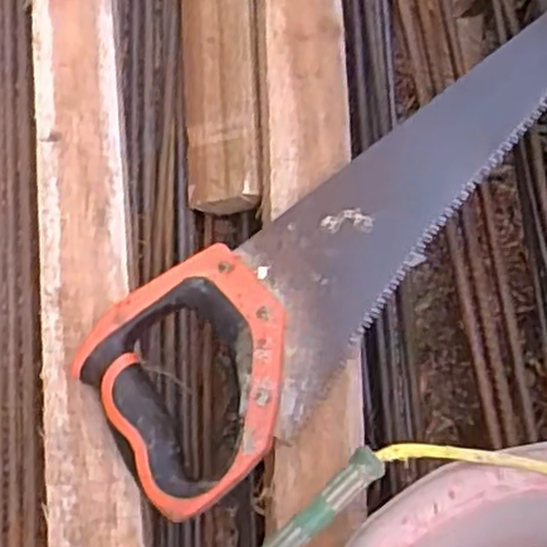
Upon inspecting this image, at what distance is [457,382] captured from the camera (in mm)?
605

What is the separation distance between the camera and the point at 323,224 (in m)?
0.501

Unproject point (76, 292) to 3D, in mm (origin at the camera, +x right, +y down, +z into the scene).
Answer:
(-129, 12, 513)

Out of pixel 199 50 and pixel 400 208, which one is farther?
pixel 199 50

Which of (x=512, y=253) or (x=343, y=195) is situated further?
(x=512, y=253)

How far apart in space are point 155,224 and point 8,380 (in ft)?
0.505

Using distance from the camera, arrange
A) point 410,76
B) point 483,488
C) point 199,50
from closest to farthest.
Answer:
point 483,488 < point 199,50 < point 410,76

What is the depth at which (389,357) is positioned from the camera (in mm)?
552

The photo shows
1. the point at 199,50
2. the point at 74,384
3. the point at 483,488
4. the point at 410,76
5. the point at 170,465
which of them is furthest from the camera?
the point at 410,76

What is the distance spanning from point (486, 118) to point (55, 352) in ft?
1.040

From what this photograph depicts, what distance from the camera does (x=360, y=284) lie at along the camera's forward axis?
1.588 feet

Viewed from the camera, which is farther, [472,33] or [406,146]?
[472,33]

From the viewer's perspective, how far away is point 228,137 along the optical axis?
551 millimetres

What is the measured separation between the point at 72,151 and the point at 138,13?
18.5cm

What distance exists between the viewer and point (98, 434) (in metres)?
0.497

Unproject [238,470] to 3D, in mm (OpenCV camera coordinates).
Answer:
(-20, 115, 456)

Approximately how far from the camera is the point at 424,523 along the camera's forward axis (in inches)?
13.63

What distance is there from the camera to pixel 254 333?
18.68 inches

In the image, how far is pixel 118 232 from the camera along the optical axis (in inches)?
21.00

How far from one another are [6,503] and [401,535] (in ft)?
1.005

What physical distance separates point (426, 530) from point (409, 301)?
257 millimetres

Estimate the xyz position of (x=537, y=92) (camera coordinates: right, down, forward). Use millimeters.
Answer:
(173, -119, 504)

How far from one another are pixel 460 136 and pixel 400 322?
5.75 inches
